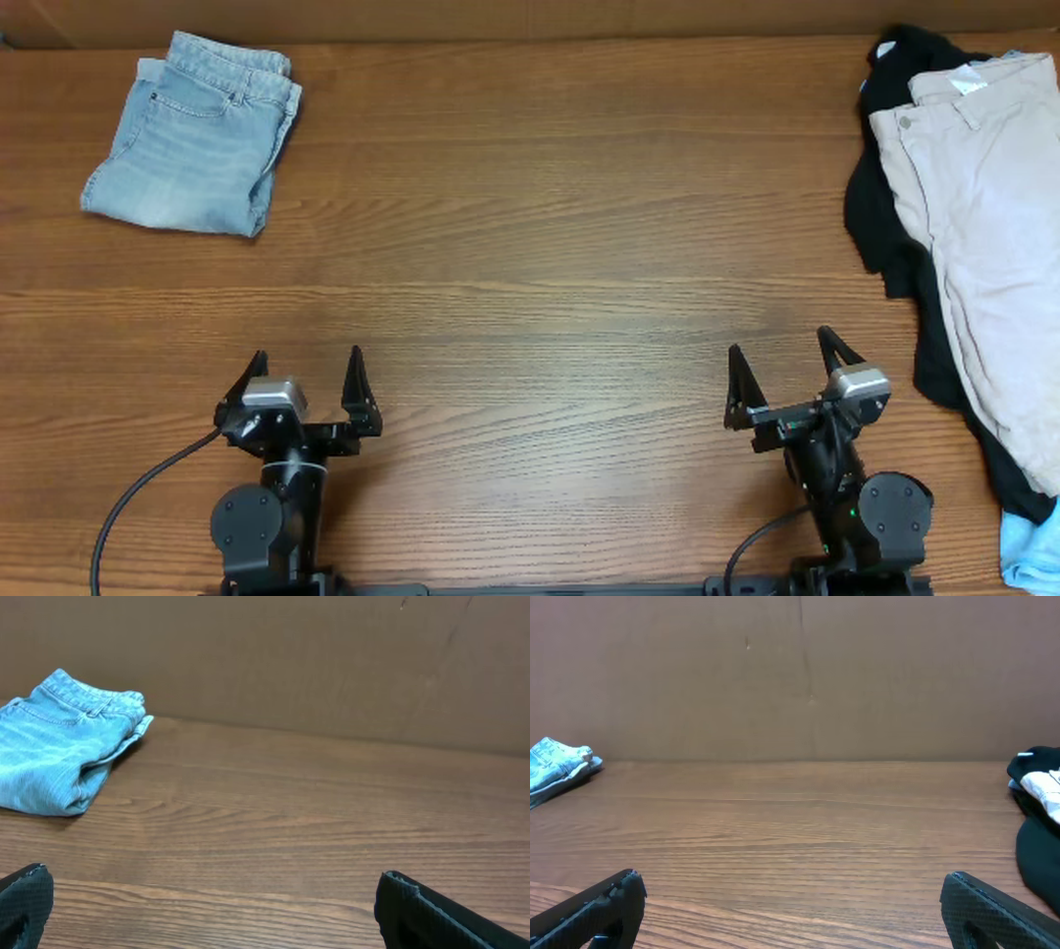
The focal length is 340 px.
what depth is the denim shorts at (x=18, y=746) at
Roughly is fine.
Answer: 42cm
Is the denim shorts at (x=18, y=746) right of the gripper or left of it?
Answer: Left
